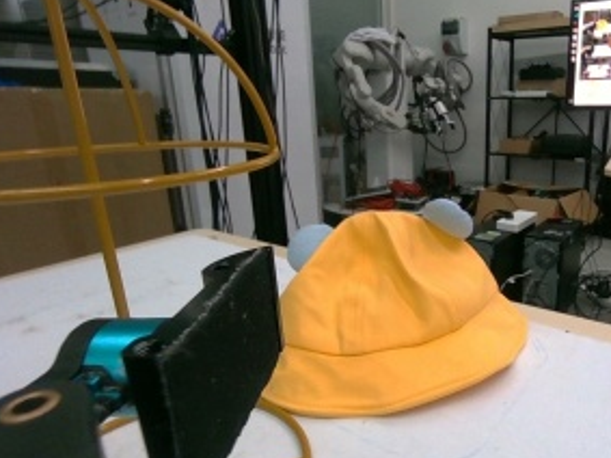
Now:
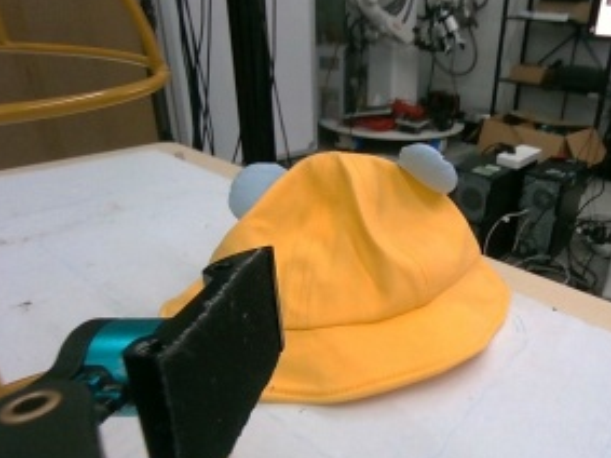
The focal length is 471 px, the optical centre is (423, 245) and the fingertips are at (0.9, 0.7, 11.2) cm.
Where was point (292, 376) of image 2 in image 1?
[353, 394]
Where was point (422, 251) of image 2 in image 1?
[450, 285]
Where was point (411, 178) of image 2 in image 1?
[434, 227]
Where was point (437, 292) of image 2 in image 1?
[466, 319]
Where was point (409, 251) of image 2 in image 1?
[440, 285]
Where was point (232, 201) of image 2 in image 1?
[291, 257]
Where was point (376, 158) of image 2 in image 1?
[405, 214]
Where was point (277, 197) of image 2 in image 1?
[328, 250]
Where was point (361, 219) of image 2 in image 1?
[399, 261]
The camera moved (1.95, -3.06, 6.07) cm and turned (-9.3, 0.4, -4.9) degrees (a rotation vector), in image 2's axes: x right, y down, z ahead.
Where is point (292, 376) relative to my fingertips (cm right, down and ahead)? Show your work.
Same point in image 1: (353, 394)
Lens distortion: small
Corrected for the turn = (353, 394) rotated by (9.3, -0.4, 4.9) degrees = (343, 307)
Disparity in y = 307 - 376 = -69 px
Pixels from centre = 307 - 245 = 62 px
Depth = (focal length · move down - pixels from centre · move ahead) / disparity = (471 · (-3.06) - 62 · 6.07) / (-69) = (-1441.26 - 376.34) / (-69) = -1817.6 / (-69) = 26.3 cm
Right of the camera = (x - centre x) · depth / focal length = (292 - 423) · 26.3 / 471 = -7.3 cm
Down from the camera = (y - centre y) · depth / focal length = (376 - 245) · 26.3 / 471 = 7.3 cm
Offset = (right, down, depth) - fingertips = (-7.3, 7.3, 26.3) - (0.9, 0.7, 11.2) = (-8.2, 6.6, 15.1) cm
Between the fingers? no
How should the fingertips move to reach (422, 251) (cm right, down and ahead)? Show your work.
Same point in image 1: (450, 285)
Lens distortion: small
Corrected for the turn = (450, 285) rotated by (9.3, -0.4, 4.9) degrees = (446, 210)
Disparity in y = 210 - 251 = -41 px
Pixels from centre = 210 - 245 = -35 px
Depth = (focal length · move down - pixels from centre · move ahead) / disparity = (471 · (-3.06) - (-35) · 6.07) / (-41) = (-1441.26 - (-212.45)) / (-41) = -1228.81 / (-41) = 30.0 cm
Right of the camera = (x - centre x) · depth / focal length = (422 - 423) · 30.0 / 471 = -0.1 cm
Down from the camera = (y - centre y) · depth / focal length = (251 - 245) · 30.0 / 471 = 0.4 cm
Offset = (right, down, depth) - fingertips = (-0.1, 0.4, 30.0) - (0.9, 0.7, 11.2) = (-1.0, -0.3, 18.8) cm
Between the fingers? no
